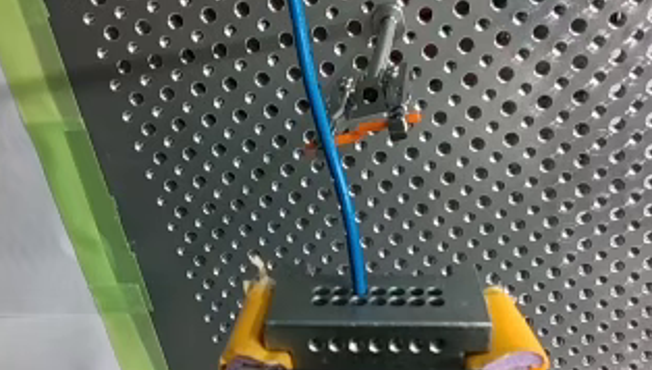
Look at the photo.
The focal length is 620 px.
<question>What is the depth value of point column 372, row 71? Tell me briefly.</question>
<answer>About 26.1 cm.</answer>
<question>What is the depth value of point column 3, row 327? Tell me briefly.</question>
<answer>About 51.2 cm.</answer>
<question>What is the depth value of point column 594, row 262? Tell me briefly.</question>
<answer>About 39.8 cm.</answer>
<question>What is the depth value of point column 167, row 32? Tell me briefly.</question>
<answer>About 37.2 cm.</answer>
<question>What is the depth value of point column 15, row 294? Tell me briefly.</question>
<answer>About 49.1 cm.</answer>
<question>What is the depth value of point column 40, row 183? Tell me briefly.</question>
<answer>About 43.7 cm.</answer>
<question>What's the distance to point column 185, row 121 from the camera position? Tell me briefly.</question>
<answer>39.5 cm, roughly.</answer>
